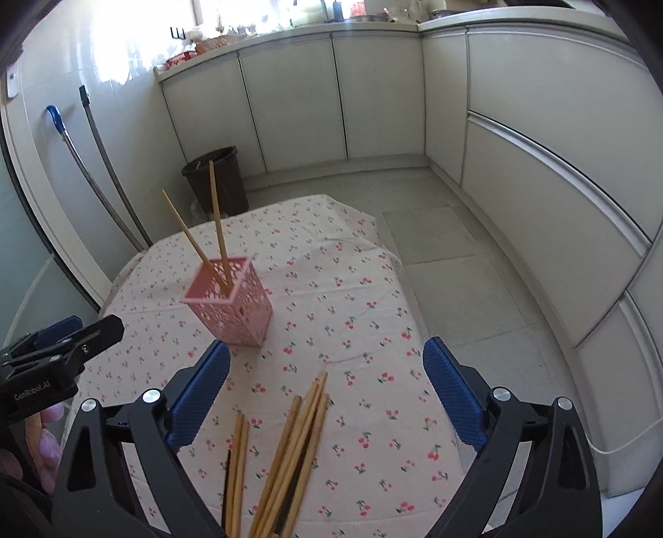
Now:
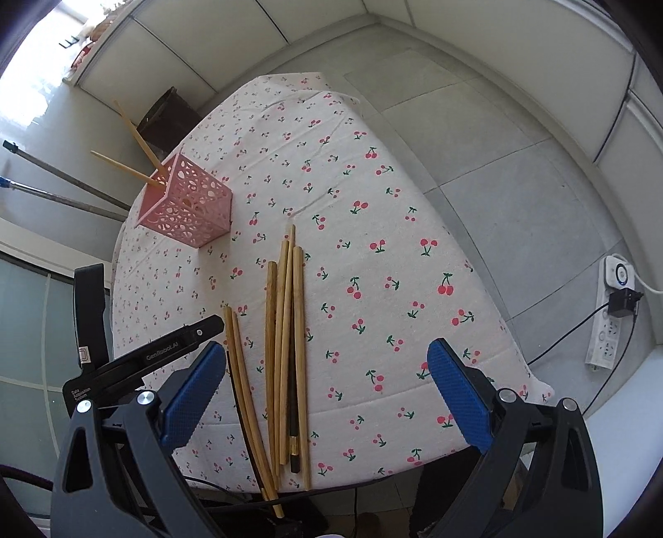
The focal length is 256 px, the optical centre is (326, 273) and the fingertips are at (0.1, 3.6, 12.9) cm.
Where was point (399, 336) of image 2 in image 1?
[389, 481]
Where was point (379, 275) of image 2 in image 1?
[387, 435]
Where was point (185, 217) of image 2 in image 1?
[231, 321]
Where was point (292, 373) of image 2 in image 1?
[292, 487]
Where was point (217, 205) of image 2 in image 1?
[260, 319]
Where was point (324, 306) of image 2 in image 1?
[335, 446]
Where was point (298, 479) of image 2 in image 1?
out of view
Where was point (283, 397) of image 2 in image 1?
[278, 502]
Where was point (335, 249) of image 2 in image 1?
[356, 405]
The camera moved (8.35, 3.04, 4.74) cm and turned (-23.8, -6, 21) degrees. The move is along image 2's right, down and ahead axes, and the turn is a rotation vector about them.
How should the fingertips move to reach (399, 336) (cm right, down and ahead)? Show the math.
Match in image 1: (389, 481)
Lens distortion: too large to triangulate
Depth by eye: about 18.9 cm
Right of the camera: about 5.6 cm
Down from the camera: about 4.9 cm
From the fingertips = (right, down, depth) - fingertips = (5.6, 4.9, 18.9) - (0.1, 3.6, 12.9) = (5.5, 1.3, 6.0) cm
Between the fingers? no
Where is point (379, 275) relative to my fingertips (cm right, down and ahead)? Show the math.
Match in image 1: (387, 435)
Lens distortion: too large to triangulate
Depth by eye: about 20.9 cm
Right of the camera = (x - centre x) * depth / focal length = (379 - 326) * 20.9 / 256 = 4.3 cm
Down from the camera = (y - centre y) * depth / focal length = (275 - 273) * 20.9 / 256 = 0.2 cm
From the fingertips = (right, down, depth) - fingertips = (4.3, 0.2, 20.9) - (0.1, 3.6, 12.9) = (4.2, -3.4, 8.0) cm
Between the fingers? no
